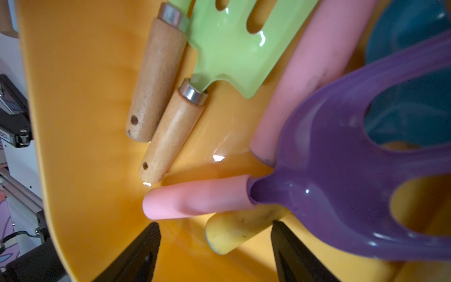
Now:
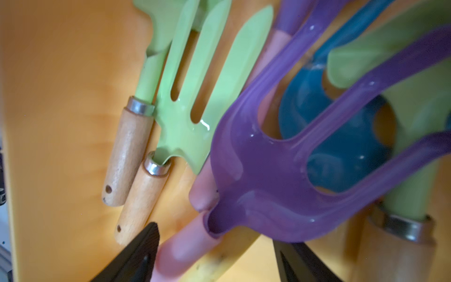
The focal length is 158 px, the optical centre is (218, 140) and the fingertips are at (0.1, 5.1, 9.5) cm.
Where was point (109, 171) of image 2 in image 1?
[135, 98]
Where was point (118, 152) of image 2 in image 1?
[146, 75]
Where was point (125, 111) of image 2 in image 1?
[156, 21]
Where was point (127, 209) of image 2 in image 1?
[157, 143]
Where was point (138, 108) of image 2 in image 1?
[172, 16]
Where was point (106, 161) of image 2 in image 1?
[132, 84]
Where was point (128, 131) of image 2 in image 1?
[159, 47]
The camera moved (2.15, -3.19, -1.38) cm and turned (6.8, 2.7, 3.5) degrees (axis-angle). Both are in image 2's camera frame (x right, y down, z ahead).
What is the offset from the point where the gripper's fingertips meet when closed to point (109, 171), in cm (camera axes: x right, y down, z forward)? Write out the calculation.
Match in image 1: (135, 98)
Lens distortion: small, but non-square pixels can throw off triangulation
Depth by eye ≈ 12.5 cm
Right of the camera ≈ -8.7 cm
Down from the camera ≈ 2.3 cm
From the fingertips = (right, down, depth) - fingertips = (-8.7, 2.3, 12.5) - (0.1, 5.1, 9.5) = (-8.8, -2.8, 3.0) cm
Between the fingers? no
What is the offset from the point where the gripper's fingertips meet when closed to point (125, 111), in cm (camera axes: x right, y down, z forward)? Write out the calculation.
Match in image 1: (156, 21)
Lens distortion: small
Corrected for the turn = (156, 21) rotated by (-6.8, -2.7, -3.5) degrees = (146, 50)
Disparity in y = 50 - 111 = -61 px
Pixels from centre = 50 - 140 = -90 px
Depth = (focal length · move down - pixels from centre · move ahead) / disparity = (158 · (-3.19) - (-90) · (-1.38)) / (-61) = (-504.02 - 124.2) / (-61) = -628.22 / (-61) = 10.3 cm
Right of the camera = (x - centre x) · depth / focal length = (125 - 218) · 10.3 / 158 = -6.1 cm
Down from the camera = (y - centre y) · depth / focal length = (111 - 140) · 10.3 / 158 = -1.9 cm
From the fingertips = (right, down, depth) - fingertips = (-6.1, -1.9, 10.3) - (0.1, 5.1, 9.5) = (-6.2, -7.0, 0.8) cm
Between the fingers? no
